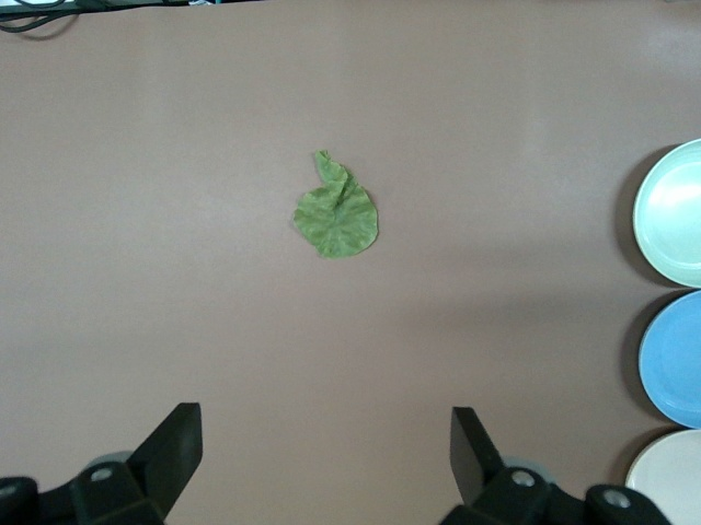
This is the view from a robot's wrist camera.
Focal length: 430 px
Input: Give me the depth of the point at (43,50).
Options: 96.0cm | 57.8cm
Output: 57.8cm
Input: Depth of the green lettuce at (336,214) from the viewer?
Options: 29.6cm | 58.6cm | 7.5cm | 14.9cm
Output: 58.6cm
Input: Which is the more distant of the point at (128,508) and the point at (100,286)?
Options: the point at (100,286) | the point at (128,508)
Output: the point at (100,286)
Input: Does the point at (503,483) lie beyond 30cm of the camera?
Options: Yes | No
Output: No
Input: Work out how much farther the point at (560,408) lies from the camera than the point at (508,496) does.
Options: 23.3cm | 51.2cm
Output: 51.2cm
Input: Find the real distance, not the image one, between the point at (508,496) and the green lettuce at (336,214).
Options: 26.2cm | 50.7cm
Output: 50.7cm
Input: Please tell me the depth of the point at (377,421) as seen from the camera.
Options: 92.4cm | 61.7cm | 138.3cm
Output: 61.7cm
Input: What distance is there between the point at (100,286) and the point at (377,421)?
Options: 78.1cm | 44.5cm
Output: 44.5cm
